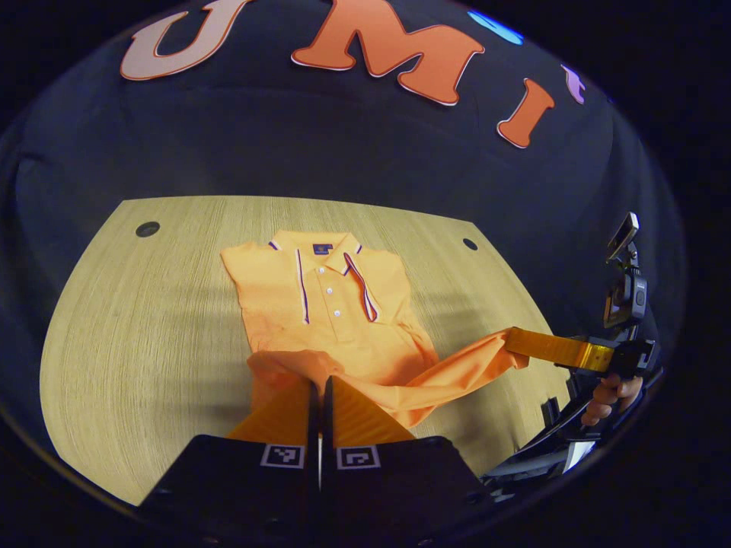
Input: What is the direct line distance between the wooden table at (x=137, y=319) and the spot at (x=301, y=229)?
Output: Approximately 15.0 inches.
Input: Not the pixel distance, the real one: how far is the orange polo shirt at (x=320, y=297) from the spot at (x=425, y=357)?
Output: Approximately 7.9 inches.
Input: Estimate the distance that separates the spot at (x=415, y=137) and the spot at (x=335, y=243).
Output: Approximately 13.5 inches.
Input: Tell me the distance from the viewpoint to the wooden table at (x=137, y=319).
Output: Approximately 9.0 inches.
Input: Hey, which is nearer the camera, the orange polo shirt at (x=320, y=297) or the spot at (x=301, y=229)?
Output: The orange polo shirt at (x=320, y=297).
Input: how far away is the spot at (x=335, y=243) from the camera in this shot
Output: Approximately 19.2 inches.
Input: Along the viewing direction, how far away is the spot at (x=391, y=157)?
Output: Approximately 20.4 inches.
